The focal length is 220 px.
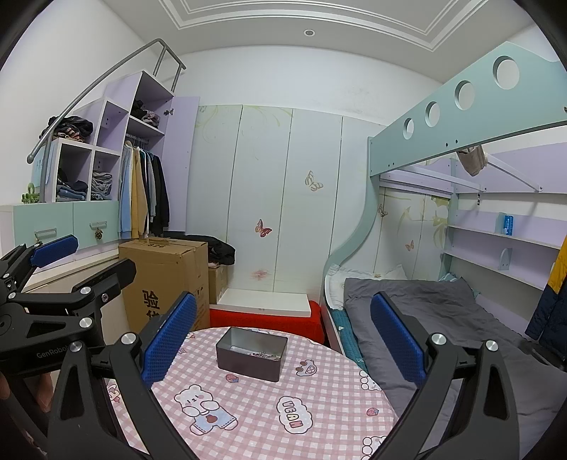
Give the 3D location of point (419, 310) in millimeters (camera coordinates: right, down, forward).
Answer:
(816, 479, 1067)

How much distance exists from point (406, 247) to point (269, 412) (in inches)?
66.20

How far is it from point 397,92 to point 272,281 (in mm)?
1982

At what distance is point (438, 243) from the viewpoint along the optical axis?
1.588 meters

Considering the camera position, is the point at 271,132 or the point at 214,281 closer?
the point at 214,281

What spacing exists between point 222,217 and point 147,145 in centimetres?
89.6

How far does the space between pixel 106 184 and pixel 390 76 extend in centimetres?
238.5

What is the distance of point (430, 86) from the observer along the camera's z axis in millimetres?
1464

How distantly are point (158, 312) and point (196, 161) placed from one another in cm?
114.1

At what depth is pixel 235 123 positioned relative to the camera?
5.011 feet

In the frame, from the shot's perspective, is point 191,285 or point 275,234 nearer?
point 191,285

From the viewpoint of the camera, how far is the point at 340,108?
4.980ft

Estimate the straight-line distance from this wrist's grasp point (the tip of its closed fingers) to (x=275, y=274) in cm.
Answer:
155.5

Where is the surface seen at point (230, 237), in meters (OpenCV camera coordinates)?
(-0.397, 0.053, 1.625)

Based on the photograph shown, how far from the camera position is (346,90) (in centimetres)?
150.0

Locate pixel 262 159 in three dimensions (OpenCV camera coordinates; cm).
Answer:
(-14.9, -52.2, 155.9)

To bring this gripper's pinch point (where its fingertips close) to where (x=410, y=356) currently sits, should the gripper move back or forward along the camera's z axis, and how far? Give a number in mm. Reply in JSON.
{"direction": "back", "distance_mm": 62}

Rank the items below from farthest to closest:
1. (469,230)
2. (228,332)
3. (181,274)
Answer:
(469,230), (181,274), (228,332)

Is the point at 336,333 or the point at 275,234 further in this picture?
the point at 275,234

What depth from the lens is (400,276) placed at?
1.561 metres

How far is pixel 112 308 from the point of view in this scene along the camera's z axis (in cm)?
86.6

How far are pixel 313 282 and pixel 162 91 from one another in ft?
6.302

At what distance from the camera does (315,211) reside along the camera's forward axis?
5.234ft

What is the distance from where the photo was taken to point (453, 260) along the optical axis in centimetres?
154.2

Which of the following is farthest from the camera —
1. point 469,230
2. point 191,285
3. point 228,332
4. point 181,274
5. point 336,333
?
point 469,230

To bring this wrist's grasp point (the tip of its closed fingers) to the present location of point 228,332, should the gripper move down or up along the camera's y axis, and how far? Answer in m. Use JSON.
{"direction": "down", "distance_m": 0.207}

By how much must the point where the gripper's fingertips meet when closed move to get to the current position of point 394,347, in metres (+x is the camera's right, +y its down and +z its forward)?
(0.050, 0.018, -0.048)
